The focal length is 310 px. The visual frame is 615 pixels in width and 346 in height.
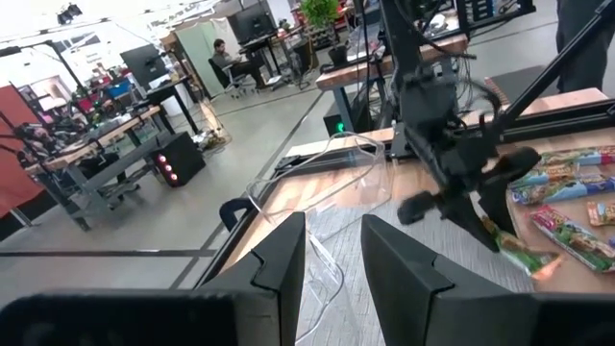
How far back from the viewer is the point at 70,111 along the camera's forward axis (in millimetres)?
3270

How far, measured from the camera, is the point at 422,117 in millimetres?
385

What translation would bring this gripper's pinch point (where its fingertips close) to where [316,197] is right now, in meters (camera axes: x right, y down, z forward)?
(0.005, 0.030, 0.599)

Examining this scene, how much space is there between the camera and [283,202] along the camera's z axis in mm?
743

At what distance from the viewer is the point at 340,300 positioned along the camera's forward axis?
0.445 metres

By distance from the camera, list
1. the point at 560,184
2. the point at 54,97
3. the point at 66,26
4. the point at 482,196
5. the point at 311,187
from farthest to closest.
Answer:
the point at 66,26, the point at 54,97, the point at 311,187, the point at 560,184, the point at 482,196

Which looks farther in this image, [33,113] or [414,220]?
[33,113]

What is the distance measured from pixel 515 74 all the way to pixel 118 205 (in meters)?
4.368

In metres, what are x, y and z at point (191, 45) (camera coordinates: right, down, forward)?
(-1.970, -2.167, 5.150)

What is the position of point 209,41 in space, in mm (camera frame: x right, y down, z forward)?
(-1710, -2269, 5241)

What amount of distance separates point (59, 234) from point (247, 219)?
3823 millimetres

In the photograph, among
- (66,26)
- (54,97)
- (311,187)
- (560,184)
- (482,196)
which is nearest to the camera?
(482,196)

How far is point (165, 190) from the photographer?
3.445 meters

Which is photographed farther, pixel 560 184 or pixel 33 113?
pixel 33 113

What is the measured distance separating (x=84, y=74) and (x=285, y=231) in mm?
5408

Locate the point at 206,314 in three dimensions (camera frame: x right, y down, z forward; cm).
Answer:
(-1.2, 1.6, 3.5)

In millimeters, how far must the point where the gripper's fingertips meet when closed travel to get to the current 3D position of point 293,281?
36

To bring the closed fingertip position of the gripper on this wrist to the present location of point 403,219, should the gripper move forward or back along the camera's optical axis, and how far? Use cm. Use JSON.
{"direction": "forward", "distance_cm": 31.5}

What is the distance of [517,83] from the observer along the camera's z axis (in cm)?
267.8

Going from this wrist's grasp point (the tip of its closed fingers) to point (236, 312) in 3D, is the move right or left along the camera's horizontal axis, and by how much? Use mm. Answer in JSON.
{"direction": "left", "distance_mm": 18}

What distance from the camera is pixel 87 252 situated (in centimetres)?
278.5

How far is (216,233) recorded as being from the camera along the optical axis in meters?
2.308

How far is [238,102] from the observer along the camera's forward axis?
5709mm

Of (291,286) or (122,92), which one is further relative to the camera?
(122,92)

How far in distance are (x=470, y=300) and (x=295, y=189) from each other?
727mm

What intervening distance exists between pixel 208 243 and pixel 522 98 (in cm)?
208.4

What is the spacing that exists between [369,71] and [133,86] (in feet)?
10.725
